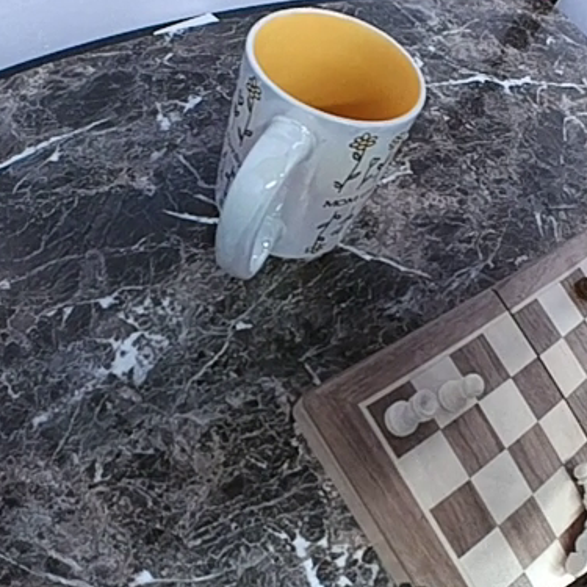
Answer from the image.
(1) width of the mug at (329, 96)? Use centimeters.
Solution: Approximately 7.9 cm.
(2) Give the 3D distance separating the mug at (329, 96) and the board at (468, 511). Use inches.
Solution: Best guess: 9.1 in.
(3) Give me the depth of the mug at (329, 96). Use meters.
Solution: About 0.275 m.
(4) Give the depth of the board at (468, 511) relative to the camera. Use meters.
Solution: Around 0.253 m.
